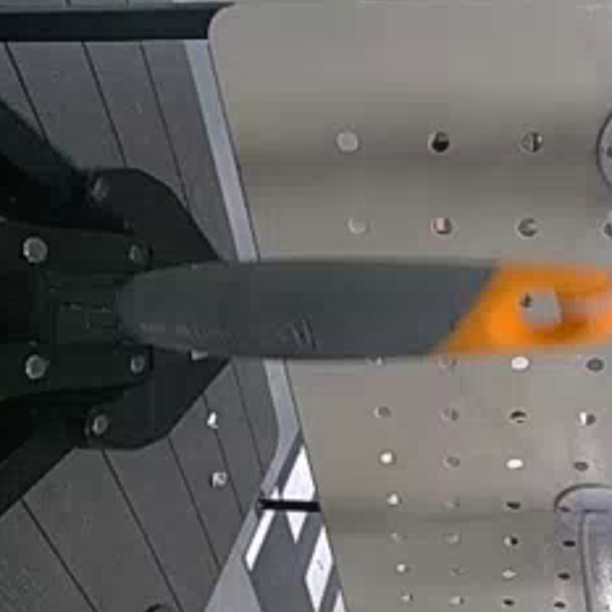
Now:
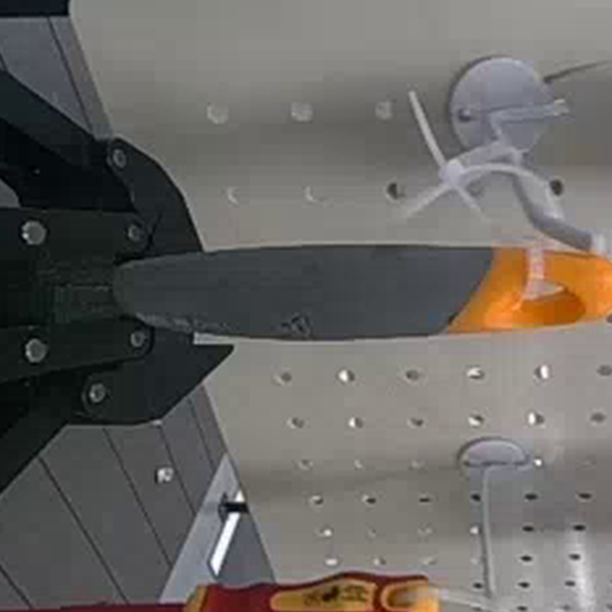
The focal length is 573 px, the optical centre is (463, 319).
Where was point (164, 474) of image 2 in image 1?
[218, 478]
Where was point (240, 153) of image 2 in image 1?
[367, 183]
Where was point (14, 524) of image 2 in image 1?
[80, 524]
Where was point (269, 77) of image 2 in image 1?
[408, 105]
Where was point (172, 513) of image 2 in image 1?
[222, 517]
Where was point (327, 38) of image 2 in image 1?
[476, 65]
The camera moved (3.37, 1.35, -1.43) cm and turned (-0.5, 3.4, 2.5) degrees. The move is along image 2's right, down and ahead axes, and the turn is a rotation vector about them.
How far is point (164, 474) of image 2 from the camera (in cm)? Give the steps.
In image 1: (218, 478)
Lens distortion: small
Without the rotation = (218, 478) rotated by (0.5, -3.4, -2.5) degrees = (185, 488)
Disparity in x = 185 - 164 = 21 px
Pixels from centre = 185 - 463 = -278 px
Depth = (focal length * move right - pixels from centre * move ahead) / disparity = (573 * 3.37 - (-278) * (-1.43)) / 21 = (1931.01 - 397.54) / 21 = 1533.47 / 21 = 73.0 cm
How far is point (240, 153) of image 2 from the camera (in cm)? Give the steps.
In image 1: (367, 183)
Lens distortion: small
Without the rotation = (367, 183) rotated by (0.5, -3.4, -2.5) degrees = (325, 181)
Disparity in x = 325 - 240 = 85 px
Pixels from centre = 325 - 463 = -138 px
Depth = (focal length * move right - pixels from centre * move ahead) / disparity = (573 * 3.37 - (-138) * (-1.43)) / 85 = (1931.01 - 197.34) / 85 = 1733.67 / 85 = 20.4 cm
